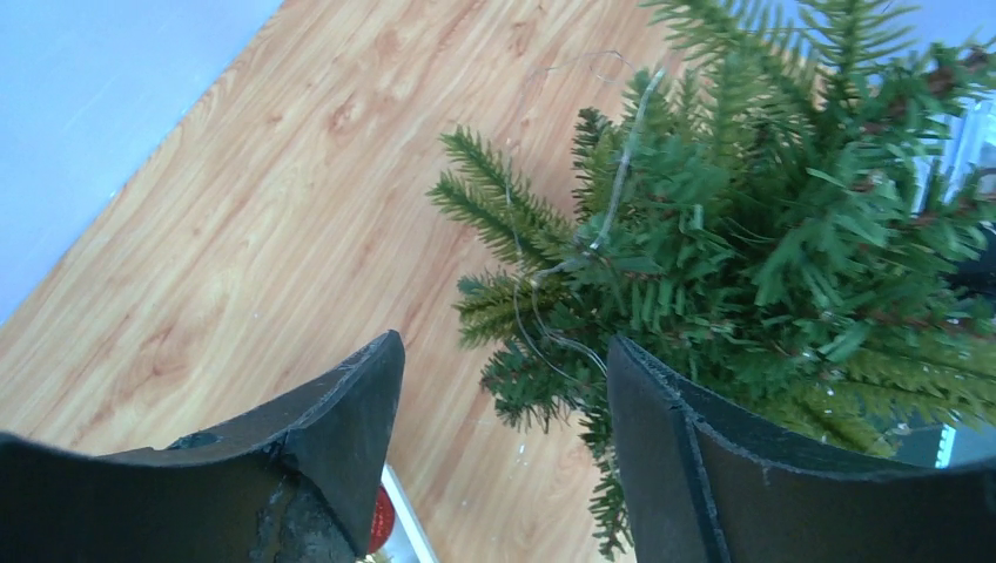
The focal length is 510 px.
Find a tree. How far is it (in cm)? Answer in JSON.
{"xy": [748, 251], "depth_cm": 14.5}
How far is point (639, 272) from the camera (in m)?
0.149
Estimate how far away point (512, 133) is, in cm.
57.3
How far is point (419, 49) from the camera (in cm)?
60.1
